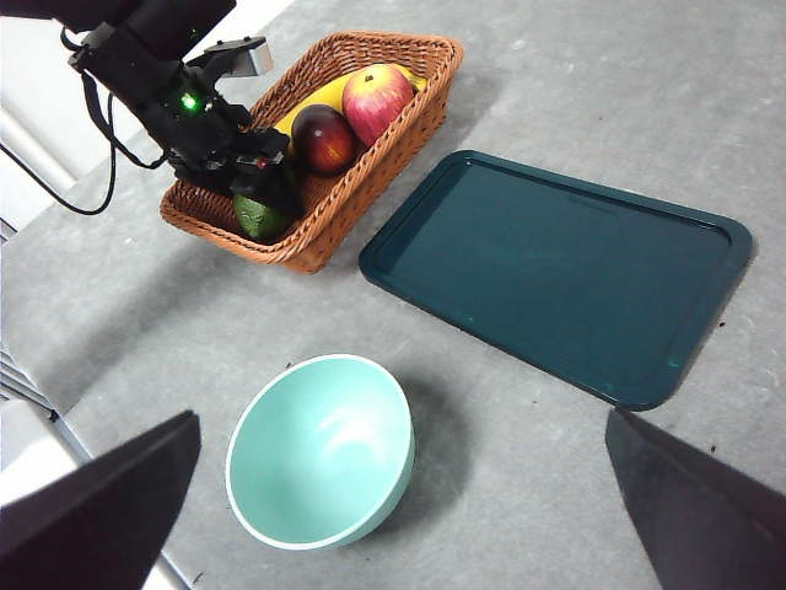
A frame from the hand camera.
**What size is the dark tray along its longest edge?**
0.272 m

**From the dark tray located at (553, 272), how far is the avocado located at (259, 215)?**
0.257 m

